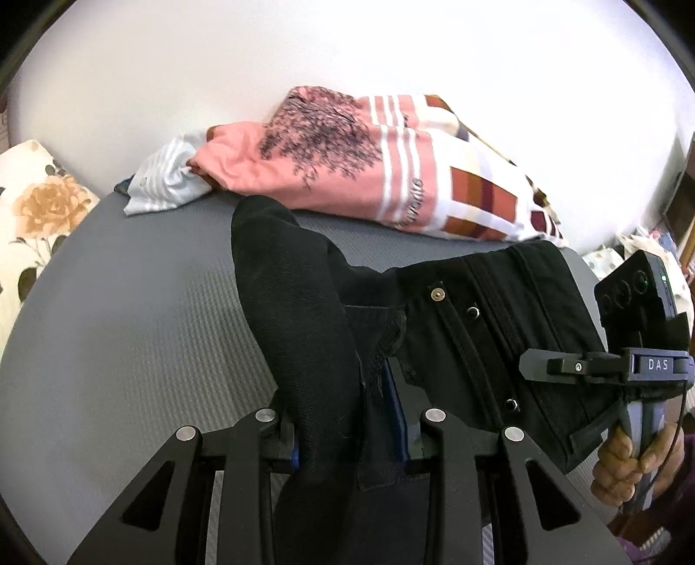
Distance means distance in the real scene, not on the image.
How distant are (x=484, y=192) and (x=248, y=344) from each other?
1.223 ft

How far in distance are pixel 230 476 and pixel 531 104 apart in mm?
708

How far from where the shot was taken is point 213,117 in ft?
1.149

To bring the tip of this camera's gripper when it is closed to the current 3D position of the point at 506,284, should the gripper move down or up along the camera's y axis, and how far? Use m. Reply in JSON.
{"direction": "up", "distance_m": 0.041}

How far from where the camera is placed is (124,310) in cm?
19.5

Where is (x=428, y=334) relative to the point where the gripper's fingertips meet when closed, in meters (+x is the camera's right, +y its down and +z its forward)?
(0.048, -0.010, 0.024)

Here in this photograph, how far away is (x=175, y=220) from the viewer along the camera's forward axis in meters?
0.298

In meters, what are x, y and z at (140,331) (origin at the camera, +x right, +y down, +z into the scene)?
(-0.191, 0.035, 0.188)

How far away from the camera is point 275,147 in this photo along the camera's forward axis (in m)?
0.312

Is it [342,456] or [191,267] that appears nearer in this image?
[342,456]

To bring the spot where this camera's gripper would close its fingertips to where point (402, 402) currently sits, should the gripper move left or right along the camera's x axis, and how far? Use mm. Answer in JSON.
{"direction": "right", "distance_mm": 20}

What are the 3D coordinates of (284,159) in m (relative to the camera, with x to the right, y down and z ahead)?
(-0.084, -0.174, 0.310)

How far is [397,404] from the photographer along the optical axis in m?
0.089

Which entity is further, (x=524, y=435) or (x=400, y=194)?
(x=400, y=194)

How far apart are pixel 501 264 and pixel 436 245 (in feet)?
0.655

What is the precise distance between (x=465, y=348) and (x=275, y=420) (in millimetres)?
117

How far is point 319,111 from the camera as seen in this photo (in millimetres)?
308

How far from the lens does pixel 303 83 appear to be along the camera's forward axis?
33.9 cm

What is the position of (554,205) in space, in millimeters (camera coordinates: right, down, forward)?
(604, -258, 577)

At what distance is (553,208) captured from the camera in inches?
23.07

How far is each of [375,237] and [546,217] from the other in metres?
0.421

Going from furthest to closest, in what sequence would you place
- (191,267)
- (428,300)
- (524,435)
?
(191,267) > (428,300) > (524,435)

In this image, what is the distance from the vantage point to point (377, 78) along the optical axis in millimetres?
346

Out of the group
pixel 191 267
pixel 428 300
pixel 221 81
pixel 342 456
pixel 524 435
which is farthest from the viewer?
pixel 221 81

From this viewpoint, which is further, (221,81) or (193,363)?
(221,81)

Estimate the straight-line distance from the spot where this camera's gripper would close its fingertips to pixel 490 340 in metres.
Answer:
0.093

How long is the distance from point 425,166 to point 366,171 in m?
0.082
